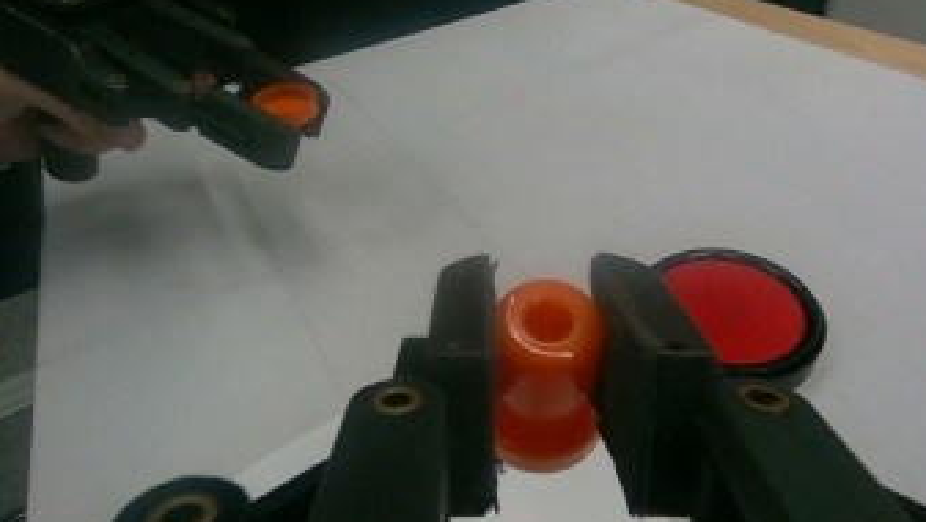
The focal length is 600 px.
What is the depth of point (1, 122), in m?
0.258
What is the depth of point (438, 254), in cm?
28.3
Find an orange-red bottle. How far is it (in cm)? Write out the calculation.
Position in the image: (550, 328)
Edge pixels: (550, 281), (550, 471)
Span in pixels = 471 − 281 = 190 px
Real span ≈ 3.0 cm
Depth = focal length × real span ÷ span in pixels = 600 × 3.0 ÷ 190 = 9.5 cm
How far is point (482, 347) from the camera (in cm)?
7.4
